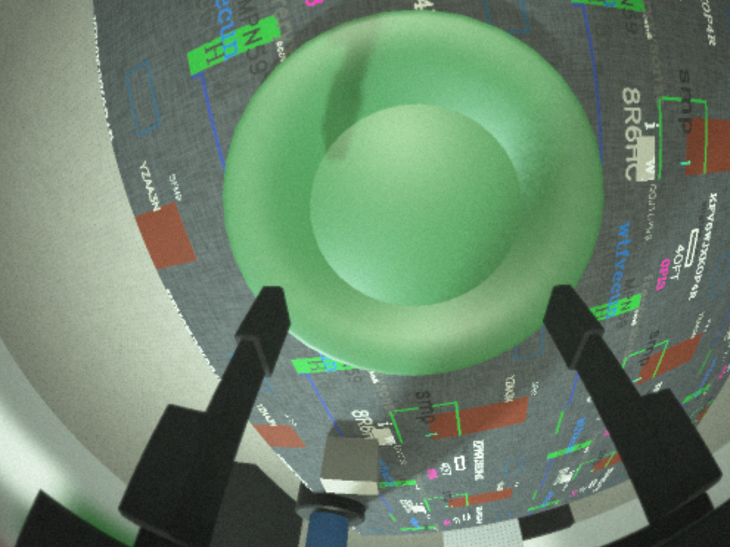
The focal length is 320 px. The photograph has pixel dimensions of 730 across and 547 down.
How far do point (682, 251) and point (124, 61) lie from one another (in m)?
0.387

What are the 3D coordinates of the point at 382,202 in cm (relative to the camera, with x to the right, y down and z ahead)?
(0.8, -3.4, 15.1)

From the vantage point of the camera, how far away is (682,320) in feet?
0.571

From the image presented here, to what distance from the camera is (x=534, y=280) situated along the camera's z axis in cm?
15.4

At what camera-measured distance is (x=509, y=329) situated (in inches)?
6.54

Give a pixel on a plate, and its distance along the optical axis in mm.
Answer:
(413, 190), 146 mm

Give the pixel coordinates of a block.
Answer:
(351, 466)

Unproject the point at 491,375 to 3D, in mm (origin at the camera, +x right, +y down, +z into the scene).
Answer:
(87, 73, 206)

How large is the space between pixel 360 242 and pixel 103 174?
1.317 metres

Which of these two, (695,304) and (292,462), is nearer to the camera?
(695,304)

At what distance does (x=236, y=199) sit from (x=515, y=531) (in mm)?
1790

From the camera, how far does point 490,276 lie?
0.164 metres

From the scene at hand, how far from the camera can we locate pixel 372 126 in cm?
13.3

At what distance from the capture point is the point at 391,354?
18.1cm

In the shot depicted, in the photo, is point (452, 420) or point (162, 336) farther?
point (162, 336)

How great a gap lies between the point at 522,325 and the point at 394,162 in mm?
112

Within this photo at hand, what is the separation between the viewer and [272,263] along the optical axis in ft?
0.528

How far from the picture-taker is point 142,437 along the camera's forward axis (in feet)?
6.281

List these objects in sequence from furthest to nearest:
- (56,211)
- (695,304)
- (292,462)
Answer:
(56,211) > (292,462) > (695,304)
